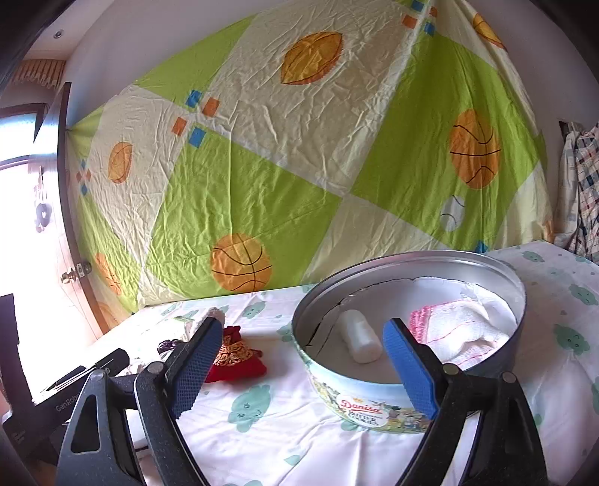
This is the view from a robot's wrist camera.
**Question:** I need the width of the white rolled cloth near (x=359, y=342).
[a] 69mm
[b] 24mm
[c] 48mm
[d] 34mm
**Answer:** d

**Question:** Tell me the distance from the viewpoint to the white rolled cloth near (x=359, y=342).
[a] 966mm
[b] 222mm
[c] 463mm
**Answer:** b

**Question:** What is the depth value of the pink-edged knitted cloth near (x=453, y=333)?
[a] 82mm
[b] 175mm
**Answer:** b

